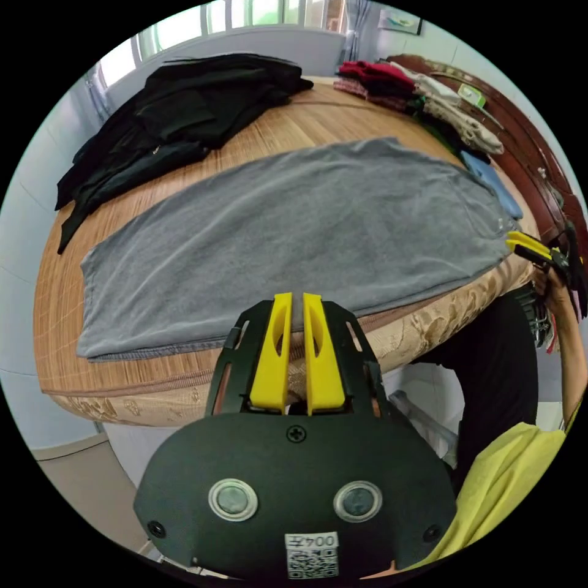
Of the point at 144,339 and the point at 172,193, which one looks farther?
the point at 172,193

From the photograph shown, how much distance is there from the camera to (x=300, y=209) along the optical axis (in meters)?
0.305

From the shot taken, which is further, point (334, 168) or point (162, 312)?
point (334, 168)

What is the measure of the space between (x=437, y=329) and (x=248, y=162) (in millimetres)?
563

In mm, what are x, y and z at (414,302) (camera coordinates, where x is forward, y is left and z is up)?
(274, -218, -5)

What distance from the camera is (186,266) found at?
266mm

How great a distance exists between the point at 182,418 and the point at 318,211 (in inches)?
18.57

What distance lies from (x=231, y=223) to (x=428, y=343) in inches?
17.59

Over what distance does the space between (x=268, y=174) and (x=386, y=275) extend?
326 millimetres

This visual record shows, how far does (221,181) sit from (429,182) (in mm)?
568

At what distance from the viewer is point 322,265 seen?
28.0 centimetres

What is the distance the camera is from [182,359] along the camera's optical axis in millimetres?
237

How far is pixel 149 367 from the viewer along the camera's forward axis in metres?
0.227

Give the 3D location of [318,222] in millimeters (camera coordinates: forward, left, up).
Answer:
(300, -42, 143)

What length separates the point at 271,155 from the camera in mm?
381

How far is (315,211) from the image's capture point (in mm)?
305

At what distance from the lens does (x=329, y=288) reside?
0.272 m

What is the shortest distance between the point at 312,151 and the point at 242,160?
7.49 inches

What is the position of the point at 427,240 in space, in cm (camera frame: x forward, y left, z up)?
(30.1, -28.6, 12.9)

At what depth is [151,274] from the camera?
26.2 cm

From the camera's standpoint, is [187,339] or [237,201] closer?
[187,339]
